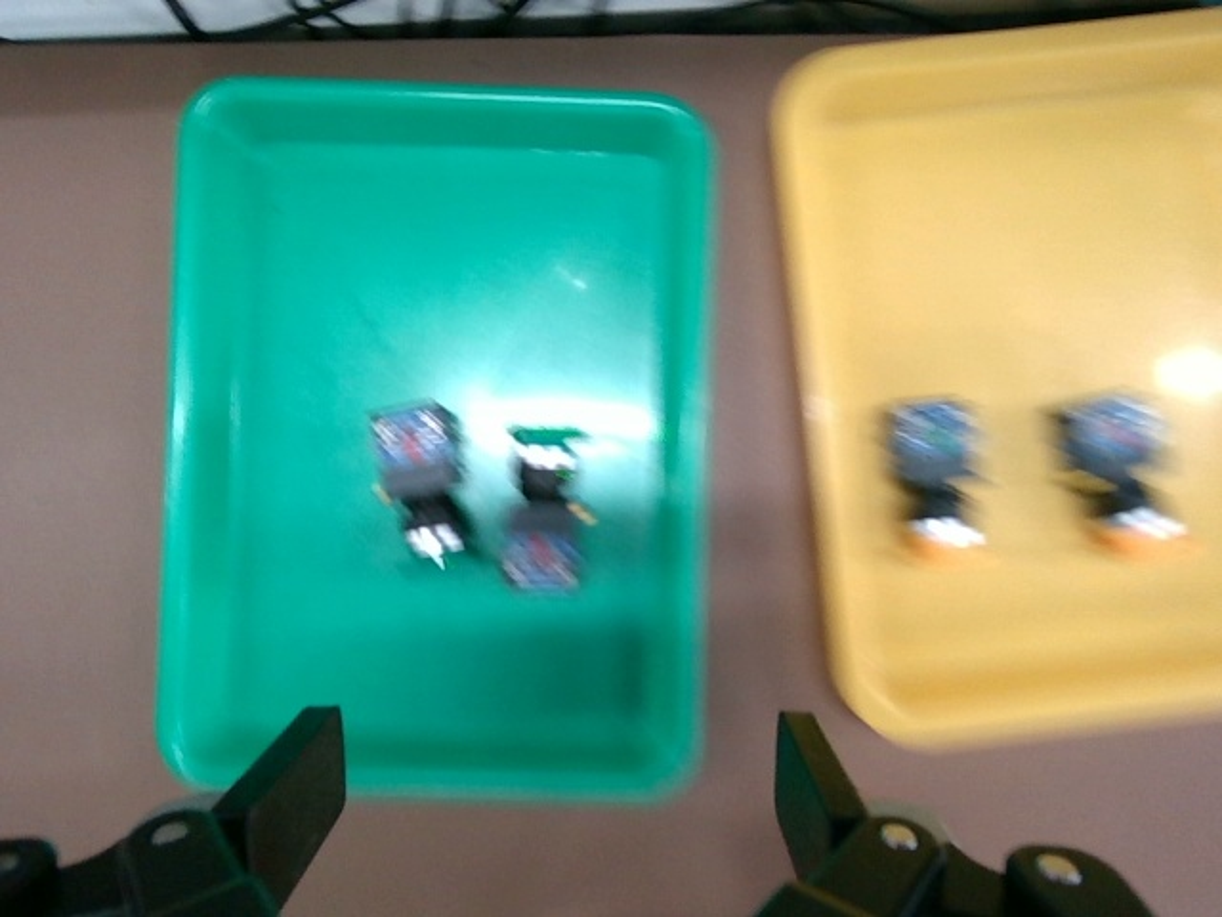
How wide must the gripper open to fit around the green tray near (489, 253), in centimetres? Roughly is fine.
About 25 cm
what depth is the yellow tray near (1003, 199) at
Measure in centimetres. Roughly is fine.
About 38 cm
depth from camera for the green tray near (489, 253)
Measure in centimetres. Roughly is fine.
About 37 cm
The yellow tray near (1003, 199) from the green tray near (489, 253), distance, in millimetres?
About 266 mm
